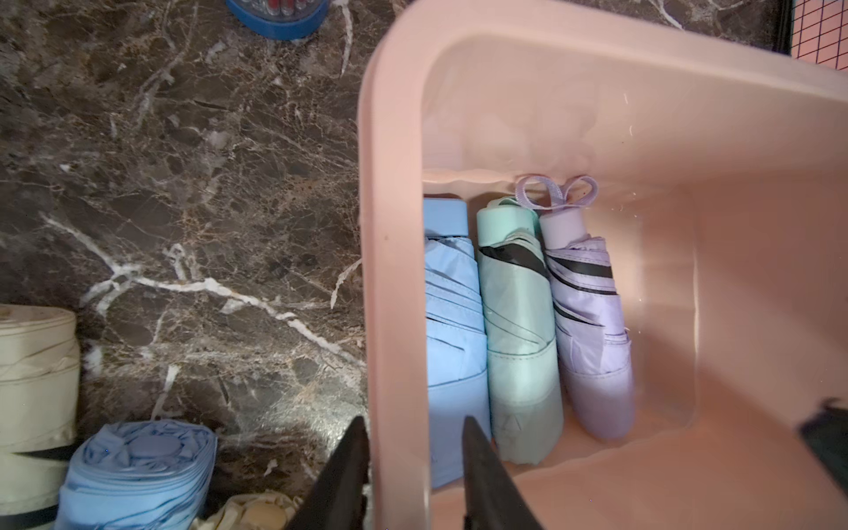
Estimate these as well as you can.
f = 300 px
(1) If the robot picked up the pale blue umbrella located at (452, 320), which horizontal direction would it need to carry it to reach the lilac umbrella located at (592, 320)?
Options: right | left
Solution: right
(2) Is the mint umbrella located at (518, 329) broader than 11 cm?
Options: Yes | No
Solution: No
